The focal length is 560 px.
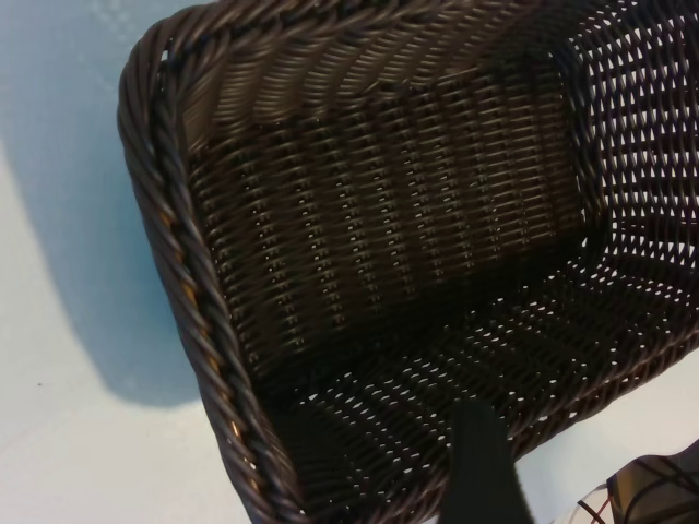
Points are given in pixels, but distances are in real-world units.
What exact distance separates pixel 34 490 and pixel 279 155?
7.01 inches

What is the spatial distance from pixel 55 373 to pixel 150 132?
0.135 m

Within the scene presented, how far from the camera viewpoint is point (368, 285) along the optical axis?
28.8cm

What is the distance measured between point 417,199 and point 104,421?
18.2 cm

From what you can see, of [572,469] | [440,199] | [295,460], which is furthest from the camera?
[572,469]

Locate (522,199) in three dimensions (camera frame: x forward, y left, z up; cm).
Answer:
(32.3, -9.5, 2.8)

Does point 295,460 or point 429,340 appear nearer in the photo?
point 295,460

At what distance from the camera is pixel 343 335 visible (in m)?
0.285

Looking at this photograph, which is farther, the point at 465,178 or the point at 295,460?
the point at 465,178

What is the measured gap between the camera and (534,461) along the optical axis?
39.8 centimetres

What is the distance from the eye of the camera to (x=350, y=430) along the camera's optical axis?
0.816 feet

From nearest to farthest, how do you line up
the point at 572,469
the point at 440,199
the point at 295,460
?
the point at 295,460, the point at 440,199, the point at 572,469

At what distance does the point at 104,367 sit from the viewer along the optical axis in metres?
0.249

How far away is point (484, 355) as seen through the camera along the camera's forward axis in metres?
0.284

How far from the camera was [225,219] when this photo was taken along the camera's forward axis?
0.819 feet

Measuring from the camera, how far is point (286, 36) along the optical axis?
0.590 ft

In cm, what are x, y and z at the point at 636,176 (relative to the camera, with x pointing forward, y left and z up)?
(32.0, -15.8, 4.0)

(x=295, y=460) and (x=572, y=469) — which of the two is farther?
(x=572, y=469)

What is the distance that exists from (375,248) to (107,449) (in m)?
0.155

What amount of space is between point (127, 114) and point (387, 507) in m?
0.160

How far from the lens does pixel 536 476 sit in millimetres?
401

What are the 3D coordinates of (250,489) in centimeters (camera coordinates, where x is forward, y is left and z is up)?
(18.2, 3.3, -7.7)
